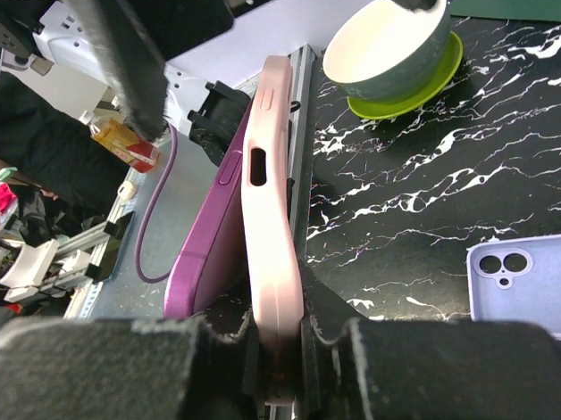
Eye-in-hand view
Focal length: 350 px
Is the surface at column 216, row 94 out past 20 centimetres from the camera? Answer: Yes.
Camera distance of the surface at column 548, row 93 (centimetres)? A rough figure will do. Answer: About 33 centimetres.
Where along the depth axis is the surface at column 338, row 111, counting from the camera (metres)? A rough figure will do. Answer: That's 0.52 metres.
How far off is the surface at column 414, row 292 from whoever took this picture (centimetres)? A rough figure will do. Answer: Estimated at 31 centimetres.
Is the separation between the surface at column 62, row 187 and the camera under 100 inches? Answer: Yes.
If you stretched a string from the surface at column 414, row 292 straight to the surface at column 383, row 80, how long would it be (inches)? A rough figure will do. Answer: It comes to 9 inches.
